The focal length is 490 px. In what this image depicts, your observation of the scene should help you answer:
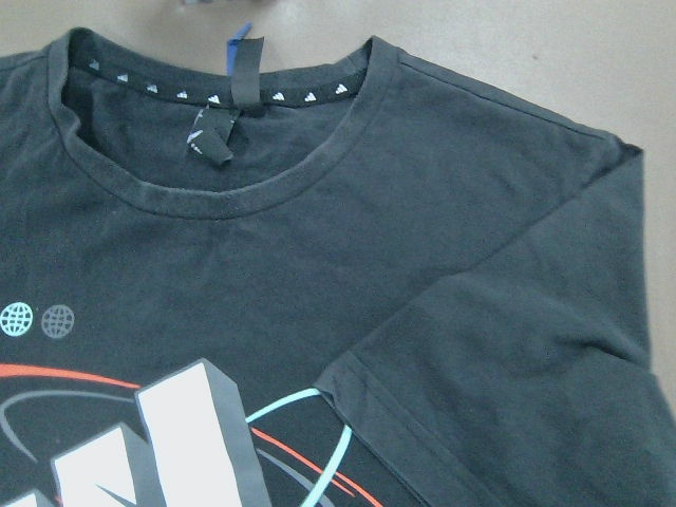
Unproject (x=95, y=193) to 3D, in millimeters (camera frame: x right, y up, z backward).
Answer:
(-138, 33, -277)

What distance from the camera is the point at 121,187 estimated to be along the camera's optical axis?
10.88 inches

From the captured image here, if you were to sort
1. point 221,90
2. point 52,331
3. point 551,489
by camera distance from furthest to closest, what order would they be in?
point 221,90 > point 52,331 > point 551,489

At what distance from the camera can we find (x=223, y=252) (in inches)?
10.60

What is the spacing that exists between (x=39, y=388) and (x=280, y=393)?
12.6 cm

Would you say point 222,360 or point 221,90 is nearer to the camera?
point 222,360

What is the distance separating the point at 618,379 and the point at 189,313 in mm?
224

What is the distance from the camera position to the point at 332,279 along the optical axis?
264 mm

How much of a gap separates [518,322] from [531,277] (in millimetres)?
26

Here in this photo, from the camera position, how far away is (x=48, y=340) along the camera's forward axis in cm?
25.9

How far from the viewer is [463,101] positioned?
0.290 metres

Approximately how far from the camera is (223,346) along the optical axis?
0.841ft

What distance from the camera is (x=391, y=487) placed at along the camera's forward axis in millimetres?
236

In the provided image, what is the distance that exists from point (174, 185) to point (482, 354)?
19.3 cm

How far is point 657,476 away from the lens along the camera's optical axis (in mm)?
234

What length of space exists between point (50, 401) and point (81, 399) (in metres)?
0.017

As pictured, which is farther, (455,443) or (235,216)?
(235,216)

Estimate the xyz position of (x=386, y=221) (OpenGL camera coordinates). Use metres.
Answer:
(0.026, 0.017, -0.272)

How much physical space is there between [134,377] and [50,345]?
1.96 inches

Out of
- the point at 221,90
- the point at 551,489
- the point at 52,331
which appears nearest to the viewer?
the point at 551,489

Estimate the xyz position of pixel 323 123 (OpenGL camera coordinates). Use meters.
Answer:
(-0.009, 0.077, -0.291)

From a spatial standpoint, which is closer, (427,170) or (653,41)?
(427,170)

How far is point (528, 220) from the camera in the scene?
0.888 feet
